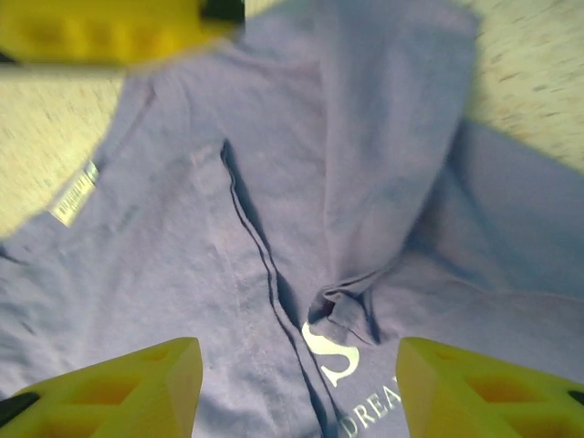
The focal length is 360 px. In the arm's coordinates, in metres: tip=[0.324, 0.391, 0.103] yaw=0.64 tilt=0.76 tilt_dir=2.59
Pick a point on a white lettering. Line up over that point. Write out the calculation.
White lettering: pixel (333, 351)
Where the gripper would land: (357, 333)
Error right in the image ≈ -0.013 m
Error up in the image ≈ -0.009 m
Image right, in the arm's axes = (cos(yaw), sin(yaw)) = (cos(0.64), sin(0.64)) = (0.802, 0.597)
Image up, in the arm's axes = (-sin(yaw), cos(yaw)) = (-0.597, 0.802)
Move = error right × image right + error up × image up = -0.013 × (0.802, 0.597) + (-0.009) × (-0.597, 0.802) = (-0.005, -0.015) m
Target = tip + move = (0.324, 0.391) + (-0.005, -0.015) = (0.319, 0.376) m
Length of the move = √((-0.005)² + (-0.015)²) = 0.016 m
Lined up before the move (within 0.02 m)? 0.016 < 0.02, so yes
